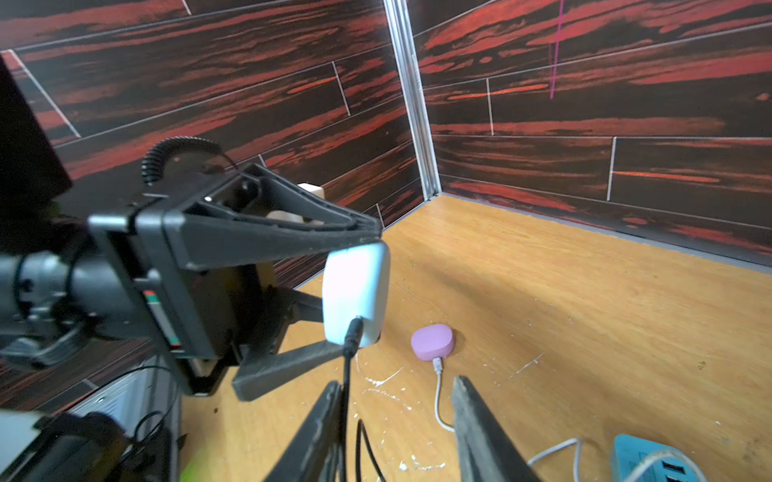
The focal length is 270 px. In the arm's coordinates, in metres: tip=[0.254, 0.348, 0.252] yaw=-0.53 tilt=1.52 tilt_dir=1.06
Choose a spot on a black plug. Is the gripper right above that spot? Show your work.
Black plug: pixel (353, 336)
Going straight down, the gripper lands: below the image
Error right in the image ≈ -0.016 m
Error up in the image ≈ 0.023 m
Image right, in the arm's axes = (cos(yaw), sin(yaw)) = (cos(-0.53), sin(-0.53)) = (0.863, -0.506)
Image up, in the arm's axes = (-sin(yaw), cos(yaw)) = (0.506, 0.863)
Move = error right × image right + error up × image up = -0.016 × (0.863, -0.506) + 0.023 × (0.506, 0.863) = (-0.002, 0.028) m
Goal = tip + move = (0.254, 0.348) + (-0.002, 0.028) = (0.252, 0.376) m
Length of the move = √((-0.002)² + 0.028²) = 0.028 m
Lined up (within 0.02 m)? 0.028 ≥ 0.02, so no
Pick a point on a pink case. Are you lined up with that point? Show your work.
Pink case: pixel (432, 341)
Going straight down, the gripper lands: below the image
Error right in the image ≈ -0.002 m
Error up in the image ≈ 0.203 m
Image right, in the arm's axes = (cos(yaw), sin(yaw)) = (cos(-0.53), sin(-0.53)) = (0.863, -0.506)
Image up, in the arm's axes = (-sin(yaw), cos(yaw)) = (0.506, 0.863)
Move = error right × image right + error up × image up = -0.002 × (0.863, -0.506) + 0.203 × (0.506, 0.863) = (0.101, 0.176) m
Goal = tip + move = (0.254, 0.348) + (0.101, 0.176) = (0.355, 0.524) m
Length of the move = √(0.101² + 0.176²) = 0.203 m
Lined up (within 0.02 m)? 0.203 ≥ 0.02, so no
